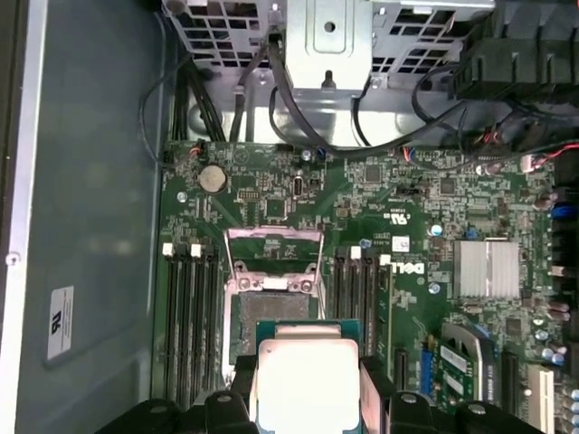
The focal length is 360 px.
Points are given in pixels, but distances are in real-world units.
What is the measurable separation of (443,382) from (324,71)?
21.0 cm

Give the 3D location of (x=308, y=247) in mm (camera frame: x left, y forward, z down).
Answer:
(-16, 273, 20)

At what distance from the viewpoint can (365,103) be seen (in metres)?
0.294

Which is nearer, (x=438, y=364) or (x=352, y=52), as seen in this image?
(x=352, y=52)

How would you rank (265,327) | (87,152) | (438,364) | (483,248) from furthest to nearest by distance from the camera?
(483,248)
(438,364)
(87,152)
(265,327)

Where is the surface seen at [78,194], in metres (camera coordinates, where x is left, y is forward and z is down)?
(0.100, 0.170, -0.012)

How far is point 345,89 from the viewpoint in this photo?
199 millimetres

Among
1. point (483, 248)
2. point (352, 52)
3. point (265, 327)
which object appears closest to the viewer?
point (265, 327)

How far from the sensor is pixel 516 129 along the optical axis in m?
0.274

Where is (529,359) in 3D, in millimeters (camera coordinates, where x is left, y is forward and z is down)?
(-183, 268, 105)

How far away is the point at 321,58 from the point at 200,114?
13.2 centimetres

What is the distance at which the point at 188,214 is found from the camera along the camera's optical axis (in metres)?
0.275

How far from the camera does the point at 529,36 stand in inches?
8.13

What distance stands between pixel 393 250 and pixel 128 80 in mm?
216

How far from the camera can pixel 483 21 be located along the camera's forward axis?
21.0 cm

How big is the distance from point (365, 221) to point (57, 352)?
0.683ft

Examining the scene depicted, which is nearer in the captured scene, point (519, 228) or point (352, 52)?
point (352, 52)

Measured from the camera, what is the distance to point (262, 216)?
0.275 meters

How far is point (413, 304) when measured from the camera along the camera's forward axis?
0.271m

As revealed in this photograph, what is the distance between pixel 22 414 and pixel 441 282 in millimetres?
259

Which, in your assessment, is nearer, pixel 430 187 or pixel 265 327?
pixel 265 327

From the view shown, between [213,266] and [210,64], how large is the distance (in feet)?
0.521

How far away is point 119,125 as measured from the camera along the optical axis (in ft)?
0.690
